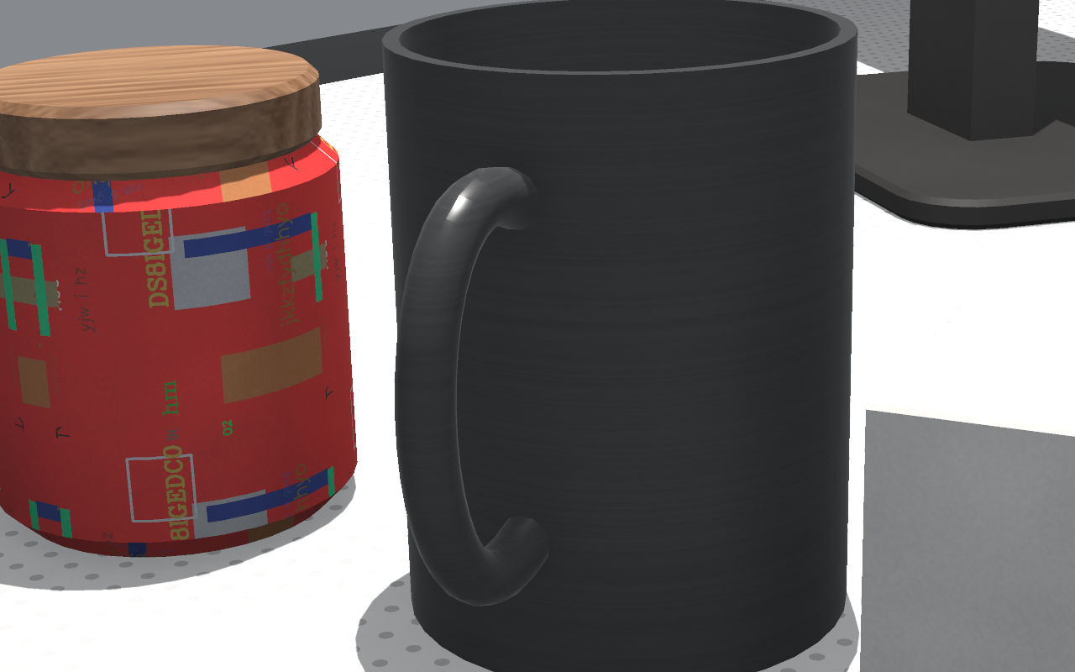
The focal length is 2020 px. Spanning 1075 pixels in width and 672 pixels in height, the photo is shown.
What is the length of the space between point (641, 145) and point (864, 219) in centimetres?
35.2

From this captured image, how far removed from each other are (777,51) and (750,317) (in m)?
0.072

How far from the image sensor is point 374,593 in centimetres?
40.5

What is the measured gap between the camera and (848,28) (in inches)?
14.34

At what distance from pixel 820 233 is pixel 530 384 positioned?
0.057 meters

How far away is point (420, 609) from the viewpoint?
1.277ft

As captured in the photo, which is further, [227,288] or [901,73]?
[901,73]

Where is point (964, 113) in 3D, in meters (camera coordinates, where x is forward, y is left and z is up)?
(0.737, -0.156, 0.081)

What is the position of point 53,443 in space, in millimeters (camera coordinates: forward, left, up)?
(415, 100, -22)

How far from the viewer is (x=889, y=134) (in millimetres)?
749

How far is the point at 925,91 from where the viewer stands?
767 mm

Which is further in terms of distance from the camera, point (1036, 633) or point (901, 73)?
point (901, 73)

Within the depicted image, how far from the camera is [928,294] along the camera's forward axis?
589 millimetres

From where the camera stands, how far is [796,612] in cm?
37.1

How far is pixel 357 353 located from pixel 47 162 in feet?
0.542

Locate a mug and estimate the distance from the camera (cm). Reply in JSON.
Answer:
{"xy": [624, 328], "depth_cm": 34.2}

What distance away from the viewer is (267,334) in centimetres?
41.5
